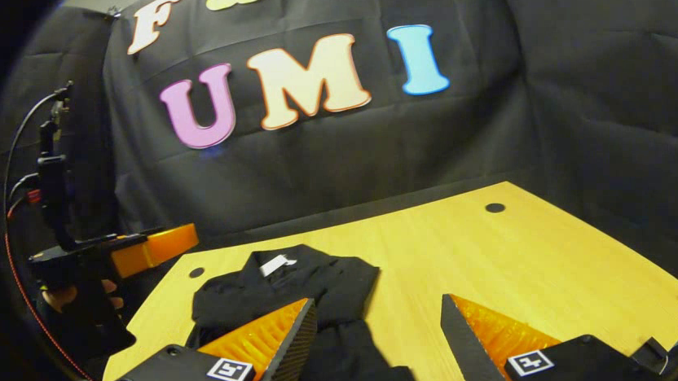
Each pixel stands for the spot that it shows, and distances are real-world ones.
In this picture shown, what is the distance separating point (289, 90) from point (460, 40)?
24.22 inches

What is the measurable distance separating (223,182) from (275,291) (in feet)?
1.733

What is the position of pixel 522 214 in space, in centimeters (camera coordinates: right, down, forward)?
(43.2, 5.7, 52.6)

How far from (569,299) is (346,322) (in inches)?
13.65

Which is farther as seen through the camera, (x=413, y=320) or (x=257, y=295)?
(x=257, y=295)

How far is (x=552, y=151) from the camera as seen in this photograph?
0.783m

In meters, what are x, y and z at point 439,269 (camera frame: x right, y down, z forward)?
(0.178, 0.158, 0.435)

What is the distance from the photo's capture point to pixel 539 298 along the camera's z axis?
0.283 meters

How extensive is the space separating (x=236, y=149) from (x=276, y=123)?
0.534ft

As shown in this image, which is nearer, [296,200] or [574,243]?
[574,243]

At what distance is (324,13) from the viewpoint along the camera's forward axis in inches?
27.91

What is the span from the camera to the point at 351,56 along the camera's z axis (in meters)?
0.757

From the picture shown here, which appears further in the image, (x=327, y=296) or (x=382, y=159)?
(x=382, y=159)

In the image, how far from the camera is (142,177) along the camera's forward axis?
80.0cm

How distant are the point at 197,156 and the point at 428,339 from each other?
881 mm

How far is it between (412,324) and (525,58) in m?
1.075

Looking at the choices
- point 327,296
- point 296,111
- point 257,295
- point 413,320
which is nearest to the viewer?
point 413,320

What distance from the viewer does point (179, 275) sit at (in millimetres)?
607

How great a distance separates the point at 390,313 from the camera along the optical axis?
0.360 meters

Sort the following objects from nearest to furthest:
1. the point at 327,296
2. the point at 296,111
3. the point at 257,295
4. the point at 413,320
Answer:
the point at 413,320, the point at 327,296, the point at 257,295, the point at 296,111

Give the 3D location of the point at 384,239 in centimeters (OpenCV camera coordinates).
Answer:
(10.1, 12.5, 58.9)

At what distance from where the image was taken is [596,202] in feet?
2.038

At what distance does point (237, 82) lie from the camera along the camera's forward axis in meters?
0.760
